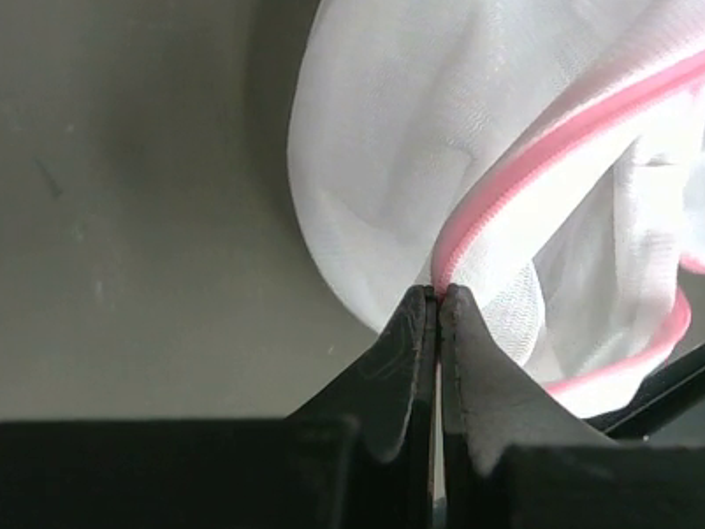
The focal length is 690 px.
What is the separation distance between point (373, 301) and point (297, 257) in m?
0.033

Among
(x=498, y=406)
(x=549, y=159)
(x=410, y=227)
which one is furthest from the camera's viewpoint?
(x=410, y=227)

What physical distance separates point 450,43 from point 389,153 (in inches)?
1.27

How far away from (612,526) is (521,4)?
0.155 m

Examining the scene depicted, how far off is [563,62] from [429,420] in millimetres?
110

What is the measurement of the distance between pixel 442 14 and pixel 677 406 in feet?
1.125

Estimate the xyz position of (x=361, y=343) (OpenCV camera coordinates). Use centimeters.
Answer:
(0.4, 2.8, 24.9)

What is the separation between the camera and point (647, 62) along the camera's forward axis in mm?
130

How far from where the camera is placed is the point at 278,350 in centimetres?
22.9

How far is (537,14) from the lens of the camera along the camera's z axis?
16.2 centimetres

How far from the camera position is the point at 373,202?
183mm

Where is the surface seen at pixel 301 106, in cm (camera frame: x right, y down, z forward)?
(-1.4, -4.5, 19.4)

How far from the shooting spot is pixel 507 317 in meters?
0.160

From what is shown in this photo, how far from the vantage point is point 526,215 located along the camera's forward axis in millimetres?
142

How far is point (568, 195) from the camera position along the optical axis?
14.5 cm

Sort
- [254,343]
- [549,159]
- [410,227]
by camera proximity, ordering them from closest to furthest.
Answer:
[549,159] → [410,227] → [254,343]

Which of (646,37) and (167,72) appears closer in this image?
(646,37)

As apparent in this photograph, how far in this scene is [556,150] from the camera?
0.431 feet

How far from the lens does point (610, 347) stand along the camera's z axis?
17.8 cm

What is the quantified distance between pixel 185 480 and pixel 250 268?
181 millimetres

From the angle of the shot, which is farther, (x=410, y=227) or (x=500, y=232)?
(x=410, y=227)

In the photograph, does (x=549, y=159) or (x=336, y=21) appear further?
(x=336, y=21)

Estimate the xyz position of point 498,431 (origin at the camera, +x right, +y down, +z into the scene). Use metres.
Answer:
(0.016, 0.018, 0.075)
